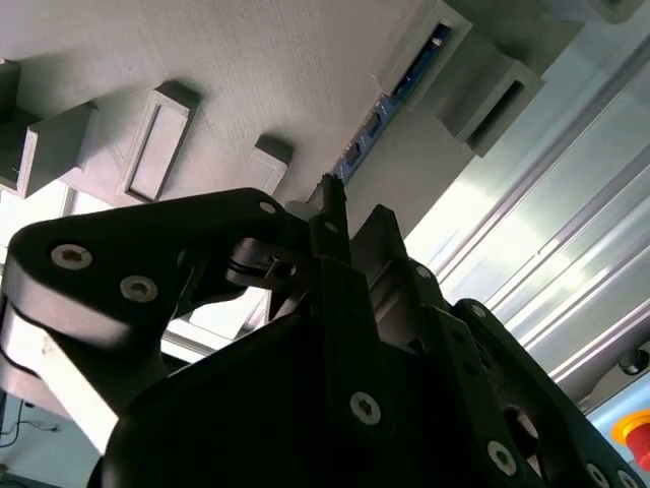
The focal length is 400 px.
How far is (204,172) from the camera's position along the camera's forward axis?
0.195 m

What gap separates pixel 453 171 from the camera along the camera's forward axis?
0.191 m

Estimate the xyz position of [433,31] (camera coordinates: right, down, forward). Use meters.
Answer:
(0.038, -0.073, 0.139)

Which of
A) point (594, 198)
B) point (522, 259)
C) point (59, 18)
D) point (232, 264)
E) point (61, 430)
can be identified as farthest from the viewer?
point (61, 430)

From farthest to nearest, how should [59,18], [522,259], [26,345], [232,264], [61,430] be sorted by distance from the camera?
[61,430] > [522,259] > [59,18] > [232,264] > [26,345]

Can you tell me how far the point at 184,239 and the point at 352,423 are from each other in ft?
0.175

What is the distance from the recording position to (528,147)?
0.616 ft

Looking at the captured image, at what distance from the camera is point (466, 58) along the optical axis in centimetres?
16.4

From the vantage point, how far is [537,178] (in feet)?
0.642

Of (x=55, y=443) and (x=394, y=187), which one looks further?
(x=55, y=443)

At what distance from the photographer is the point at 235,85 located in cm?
17.3

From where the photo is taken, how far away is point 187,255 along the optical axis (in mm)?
90

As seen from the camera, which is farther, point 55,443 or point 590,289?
point 55,443

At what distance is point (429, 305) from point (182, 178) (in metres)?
0.141

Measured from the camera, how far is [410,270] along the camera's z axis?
123mm

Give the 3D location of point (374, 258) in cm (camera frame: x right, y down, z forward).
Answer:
(1.7, 0.6, 13.5)

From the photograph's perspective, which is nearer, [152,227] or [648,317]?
[152,227]

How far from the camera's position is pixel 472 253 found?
220 millimetres

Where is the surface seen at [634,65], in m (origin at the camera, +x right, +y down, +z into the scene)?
(0.131, -0.074, 0.167)

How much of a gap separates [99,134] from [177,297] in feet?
0.487

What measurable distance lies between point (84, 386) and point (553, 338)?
26.3cm

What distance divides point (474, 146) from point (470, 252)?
7.6 cm

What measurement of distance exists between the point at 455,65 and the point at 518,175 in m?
0.064
